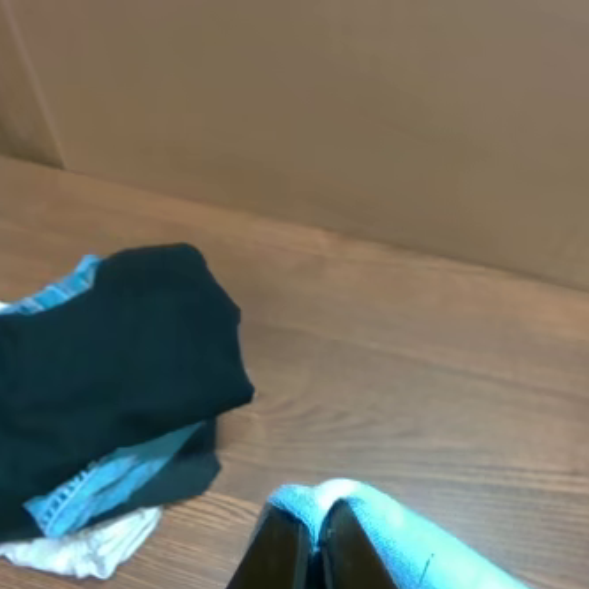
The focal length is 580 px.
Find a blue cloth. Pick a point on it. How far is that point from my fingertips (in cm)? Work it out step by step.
Where the fingertips would meet: pixel (310, 523), depth ≈ 9.5 cm
Blue cloth: pixel (105, 485), depth ≈ 46.7 cm
Ahead = object depth − fingertip depth = 46.7 − 9.5 = 37.2 cm
Right of the fingertips ≈ -17.1 cm
Down from the fingertips ≈ 10.1 cm
Straight-line distance = √(ahead² + right² + down²) = √(37.2² + (-17.1)² + 10.1²) = 42.2 cm
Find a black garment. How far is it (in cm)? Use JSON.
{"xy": [18, 397], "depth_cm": 44.3}
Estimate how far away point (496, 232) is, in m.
0.718
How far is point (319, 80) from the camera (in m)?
0.598
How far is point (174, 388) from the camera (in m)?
0.450
